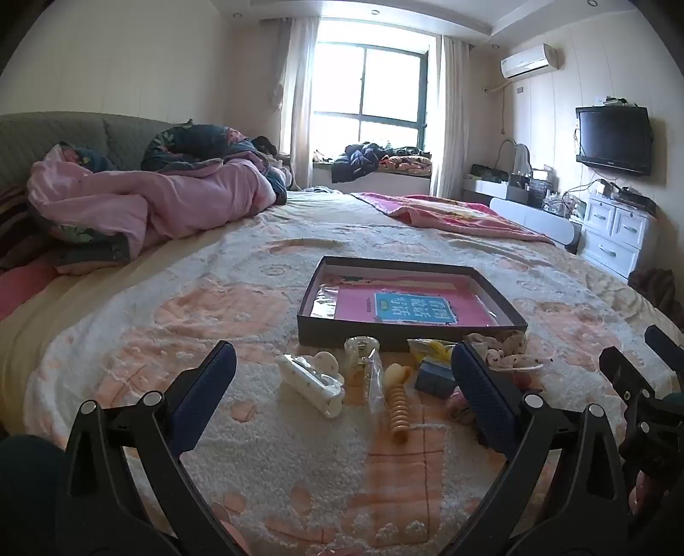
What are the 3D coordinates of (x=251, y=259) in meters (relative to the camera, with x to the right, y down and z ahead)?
(-0.201, -0.029, 0.566)

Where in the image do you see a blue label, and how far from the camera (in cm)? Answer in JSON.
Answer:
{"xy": [413, 308], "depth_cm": 39.3}

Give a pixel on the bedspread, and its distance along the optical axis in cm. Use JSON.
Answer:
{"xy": [265, 265], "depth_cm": 54.6}

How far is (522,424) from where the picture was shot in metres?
0.053

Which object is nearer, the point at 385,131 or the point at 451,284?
the point at 451,284

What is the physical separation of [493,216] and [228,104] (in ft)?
9.685

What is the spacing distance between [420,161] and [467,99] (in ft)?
3.436

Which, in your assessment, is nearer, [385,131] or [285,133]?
[285,133]

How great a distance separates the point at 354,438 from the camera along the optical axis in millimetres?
184

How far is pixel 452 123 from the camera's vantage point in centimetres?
250.3

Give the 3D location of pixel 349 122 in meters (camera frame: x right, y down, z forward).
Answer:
(0.112, -1.965, 3.070)

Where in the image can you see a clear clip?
(361, 349)

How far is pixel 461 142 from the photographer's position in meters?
2.611

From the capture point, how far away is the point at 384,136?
3.182 m

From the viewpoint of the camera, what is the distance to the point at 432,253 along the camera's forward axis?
2.216ft

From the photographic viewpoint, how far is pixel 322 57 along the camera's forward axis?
268.3cm

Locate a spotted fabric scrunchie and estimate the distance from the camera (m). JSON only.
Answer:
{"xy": [500, 349], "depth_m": 0.243}

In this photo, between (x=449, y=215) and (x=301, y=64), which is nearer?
(x=449, y=215)

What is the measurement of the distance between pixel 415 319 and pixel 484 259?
42.4 centimetres

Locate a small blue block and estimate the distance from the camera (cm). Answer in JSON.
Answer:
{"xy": [434, 377], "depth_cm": 22.5}

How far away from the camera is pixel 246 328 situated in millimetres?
327

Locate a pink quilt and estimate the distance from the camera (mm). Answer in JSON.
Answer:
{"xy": [162, 210], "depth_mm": 610}

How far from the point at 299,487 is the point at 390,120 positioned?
12.439ft
